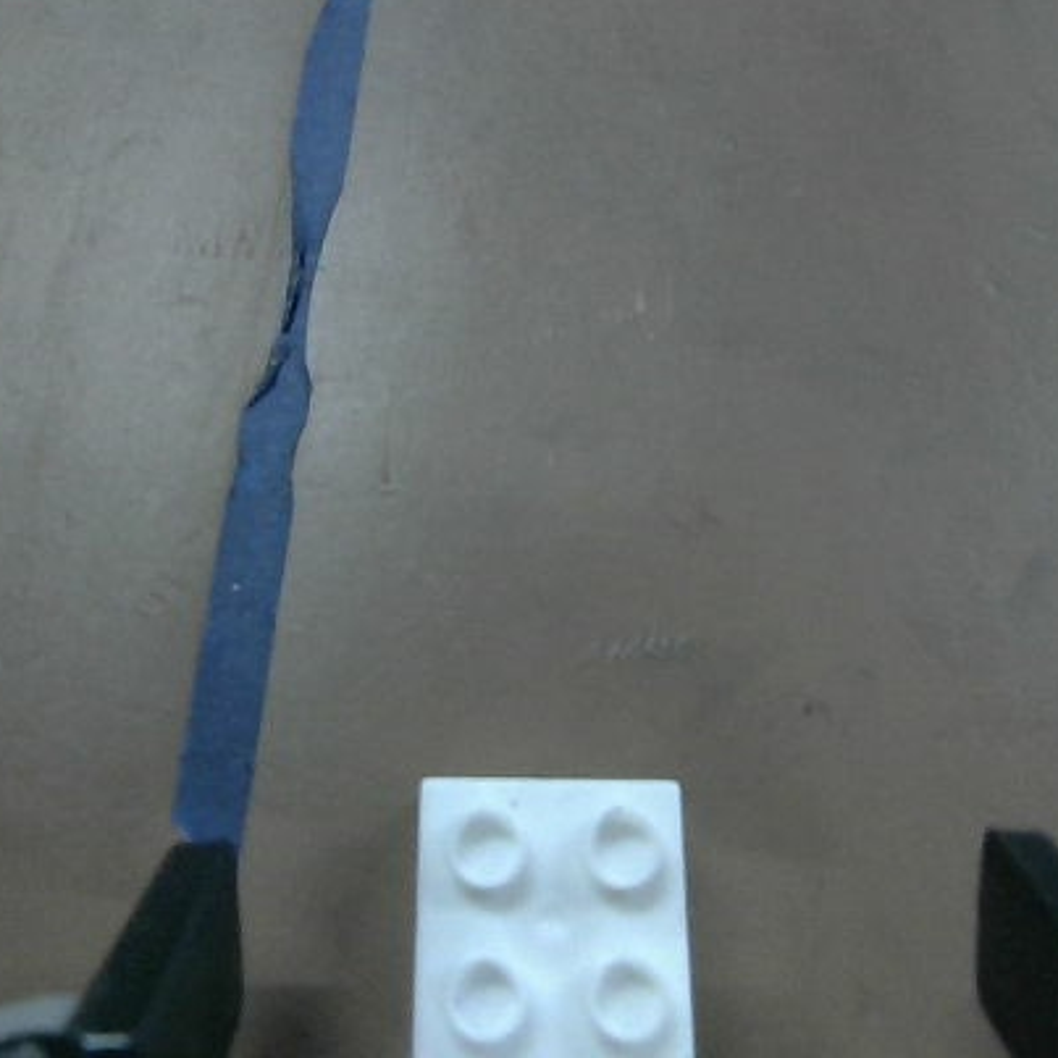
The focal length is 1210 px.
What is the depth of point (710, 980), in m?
0.157
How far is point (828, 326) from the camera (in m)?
0.195
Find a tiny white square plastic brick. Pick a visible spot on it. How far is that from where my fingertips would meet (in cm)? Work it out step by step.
Where the fingertips would meet: at (604, 875), depth ~ 16.0 cm
Tiny white square plastic brick: at (550, 875), depth ~ 14.3 cm
Ahead = object depth - fingertip depth = 14.3 - 16.0 = -1.7 cm
Right of the fingertips ~ -0.8 cm
Down from the fingertips ~ -0.6 cm
Straight-line distance = sqrt(ahead**2 + right**2 + down**2) = sqrt((-1.7)**2 + (-0.8)**2 + (-0.6)**2) = 2.0 cm
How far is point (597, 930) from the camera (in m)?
0.140
